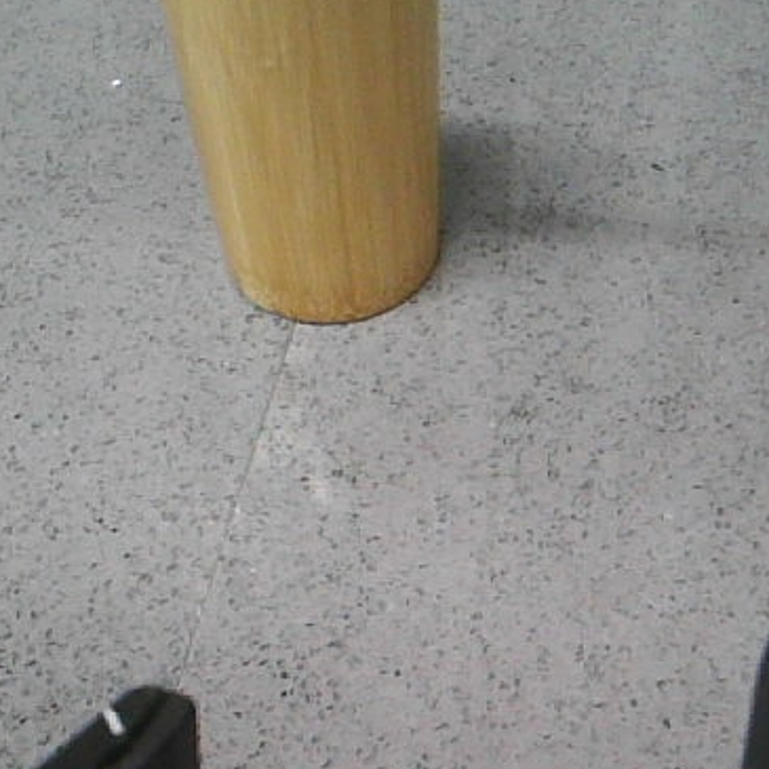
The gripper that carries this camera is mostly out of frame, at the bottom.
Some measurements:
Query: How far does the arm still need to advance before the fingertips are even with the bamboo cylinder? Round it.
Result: That'd be 9 inches.
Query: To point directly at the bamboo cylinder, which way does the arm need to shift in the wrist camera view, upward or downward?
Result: The gripper should go up.
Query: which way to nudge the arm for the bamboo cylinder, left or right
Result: Left!
